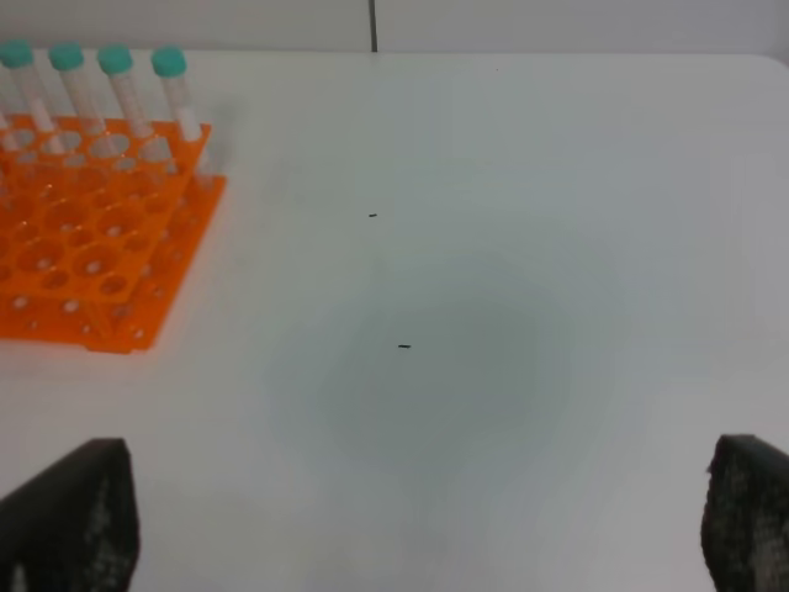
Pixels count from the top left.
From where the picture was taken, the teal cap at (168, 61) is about 49.8 centimeters away.
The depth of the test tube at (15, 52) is 49.0 centimeters.
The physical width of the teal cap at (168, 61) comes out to 2.1 centimeters.
